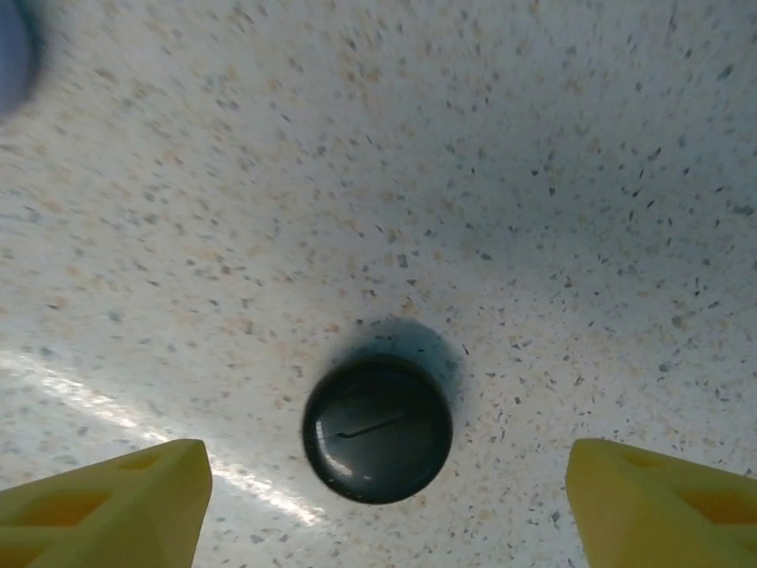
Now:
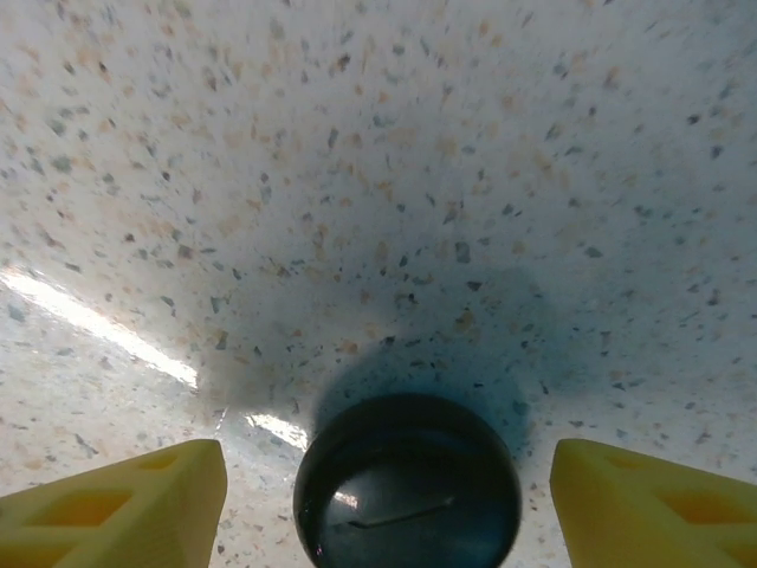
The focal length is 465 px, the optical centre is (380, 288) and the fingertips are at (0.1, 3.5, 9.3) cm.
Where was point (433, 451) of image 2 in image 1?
[389, 383]
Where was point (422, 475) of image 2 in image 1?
[383, 398]
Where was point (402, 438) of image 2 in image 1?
[369, 376]
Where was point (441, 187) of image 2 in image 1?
[385, 221]
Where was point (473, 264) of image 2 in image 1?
[410, 268]
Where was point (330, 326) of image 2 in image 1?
[320, 314]
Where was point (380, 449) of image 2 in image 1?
[355, 384]
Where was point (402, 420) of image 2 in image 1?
[369, 366]
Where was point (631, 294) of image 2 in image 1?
[514, 282]
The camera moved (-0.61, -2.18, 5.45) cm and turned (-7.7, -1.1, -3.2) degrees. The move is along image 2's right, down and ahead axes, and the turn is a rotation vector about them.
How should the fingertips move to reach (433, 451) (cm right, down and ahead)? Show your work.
Same point in image 1: (389, 383)
Lens distortion: small
With the camera's turn undone = (389, 383) rotated by (7.7, 1.1, 3.2) degrees = (394, 320)
Shift in y = 320 - 451 = -131 px
Pixels from centre = 320 - 288 = 32 px
Depth = (focal length × move down - pixels from centre × move ahead) / shift = (465 × (-2.18) - 32 × 5.45) / (-131) = (-1013.7 - 174.4) / (-131) = -1188.1 / (-131) = 9.1 cm
Right of the camera = (x - centre x) × depth / focal length = (433 - 380) × 9.1 / 465 = 1.0 cm
Down from the camera = (y - centre y) × depth / focal length = (451 - 288) × 9.1 / 465 = 3.2 cm
From the fingertips = (right, down, depth) - fingertips = (1.0, 3.2, 9.1) - (0.1, 3.5, 9.3) = (0.9, -0.3, -0.2) cm
Is that point where the fingertips would close? yes
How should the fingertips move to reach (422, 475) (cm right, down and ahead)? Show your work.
Same point in image 1: (383, 398)
Lens distortion: small
With the camera's turn undone = (383, 398) rotated by (7.7, 1.1, 3.2) degrees = (387, 334)
Shift in y = 334 - 475 = -141 px
Pixels from centre = 334 - 288 = 46 px
Depth = (focal length × move down - pixels from centre × move ahead) / shift = (465 × (-2.18) - 46 × 5.45) / (-141) = (-1013.7 - 250.7) / (-141) = -1264.4 / (-141) = 9.0 cm
Right of the camera = (x - centre x) × depth / focal length = (422 - 380) × 9.0 / 465 = 0.8 cm
Down from the camera = (y - centre y) × depth / focal length = (475 - 288) × 9.0 / 465 = 3.6 cm
From the fingertips = (right, down, depth) - fingertips = (0.8, 3.6, 9.0) - (0.1, 3.5, 9.3) = (0.7, 0.1, -0.3) cm
Is that point where the fingertips would close? yes
